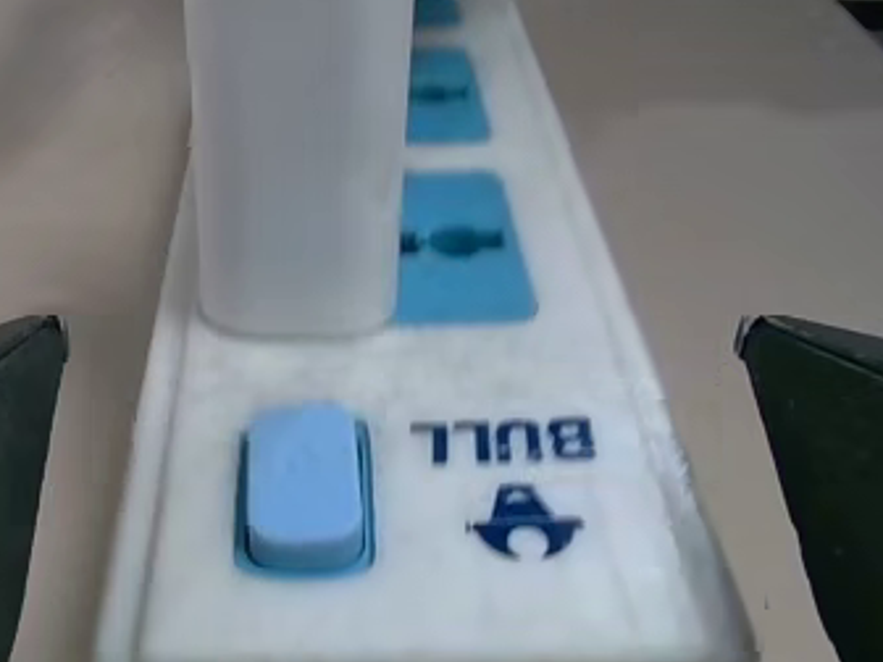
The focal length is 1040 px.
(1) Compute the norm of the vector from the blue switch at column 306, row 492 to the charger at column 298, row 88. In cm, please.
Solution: 4.2
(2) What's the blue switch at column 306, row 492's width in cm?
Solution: 1.3
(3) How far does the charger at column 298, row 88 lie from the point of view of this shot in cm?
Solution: 11.0
